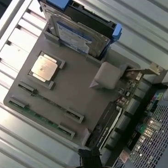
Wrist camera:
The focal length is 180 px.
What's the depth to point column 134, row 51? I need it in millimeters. 393 mm
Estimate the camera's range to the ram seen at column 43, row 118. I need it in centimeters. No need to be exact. 36 cm
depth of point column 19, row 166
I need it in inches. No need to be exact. 14 in
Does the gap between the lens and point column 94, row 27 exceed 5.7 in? Yes
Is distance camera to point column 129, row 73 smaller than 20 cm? No
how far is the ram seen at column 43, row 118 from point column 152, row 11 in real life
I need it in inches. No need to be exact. 13 in
